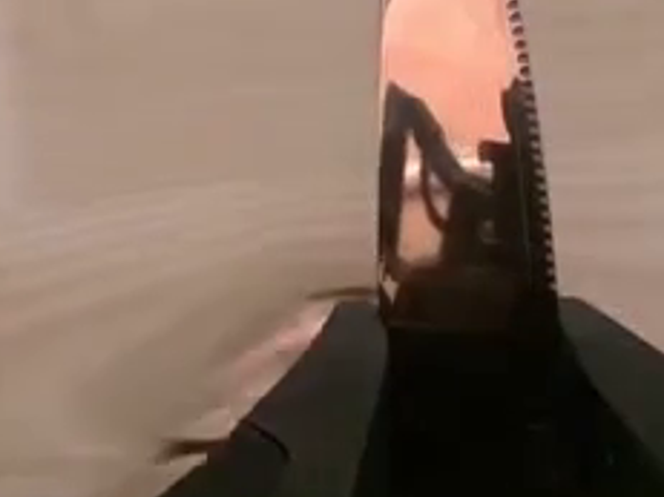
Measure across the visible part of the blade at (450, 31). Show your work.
Real size: about 1.4 cm
Opposite edges: (383, 31), (521, 31)
Size in pixels = 521 - 383 = 138 px
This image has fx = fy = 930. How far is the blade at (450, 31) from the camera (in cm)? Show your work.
Distance from the camera = focal length * real size / size in pixels = 930 * 1.4 / 138 = 9.4 cm
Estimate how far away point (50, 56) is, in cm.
16.7
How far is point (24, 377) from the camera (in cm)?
16.1
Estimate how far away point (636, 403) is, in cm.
7.7
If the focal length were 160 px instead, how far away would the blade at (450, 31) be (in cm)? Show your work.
Distance from the camera = focal length * real size / size in pixels = 160 * 1.4 / 138 = 1.6 cm
